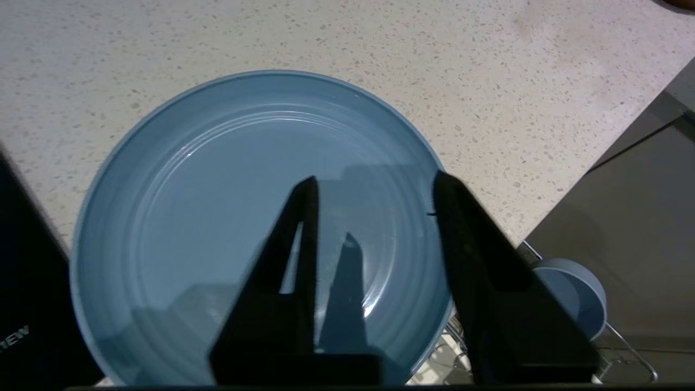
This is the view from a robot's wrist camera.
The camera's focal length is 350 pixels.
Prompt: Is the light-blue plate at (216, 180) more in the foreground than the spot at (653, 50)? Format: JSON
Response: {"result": true}

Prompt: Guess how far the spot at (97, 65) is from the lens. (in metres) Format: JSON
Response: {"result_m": 0.245}

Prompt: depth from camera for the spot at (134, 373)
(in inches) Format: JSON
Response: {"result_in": 6.6}

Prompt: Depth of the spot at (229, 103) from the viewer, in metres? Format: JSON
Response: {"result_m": 0.224}

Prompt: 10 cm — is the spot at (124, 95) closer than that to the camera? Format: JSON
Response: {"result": false}

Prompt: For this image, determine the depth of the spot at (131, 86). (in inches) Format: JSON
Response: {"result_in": 9.5}

